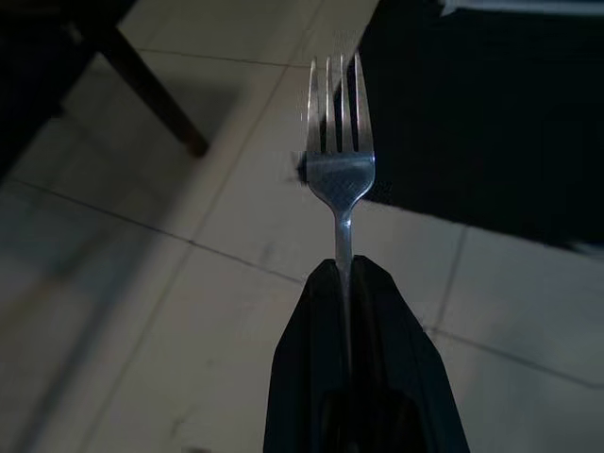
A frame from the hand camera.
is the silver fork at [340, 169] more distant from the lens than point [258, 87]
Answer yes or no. No
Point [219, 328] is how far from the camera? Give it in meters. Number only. 0.763
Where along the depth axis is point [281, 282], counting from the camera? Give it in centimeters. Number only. 76.4
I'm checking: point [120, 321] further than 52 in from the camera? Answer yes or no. No
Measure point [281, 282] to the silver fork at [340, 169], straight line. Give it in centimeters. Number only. 65.6
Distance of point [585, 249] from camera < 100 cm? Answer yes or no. Yes
